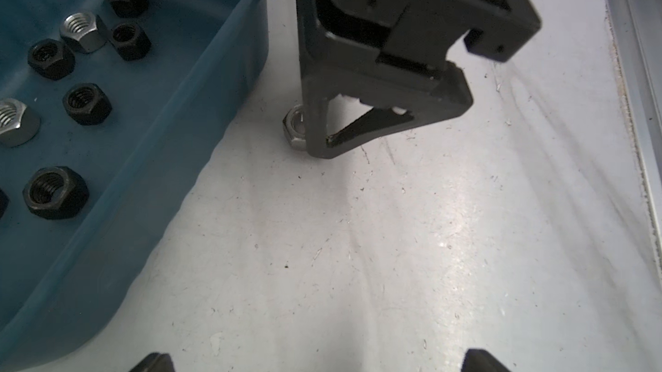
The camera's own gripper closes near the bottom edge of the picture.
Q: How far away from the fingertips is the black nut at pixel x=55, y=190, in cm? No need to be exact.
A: 16 cm
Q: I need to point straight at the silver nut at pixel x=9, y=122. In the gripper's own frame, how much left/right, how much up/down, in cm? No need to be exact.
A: 16 cm left and 4 cm up
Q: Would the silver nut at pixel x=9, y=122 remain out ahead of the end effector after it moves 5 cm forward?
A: yes
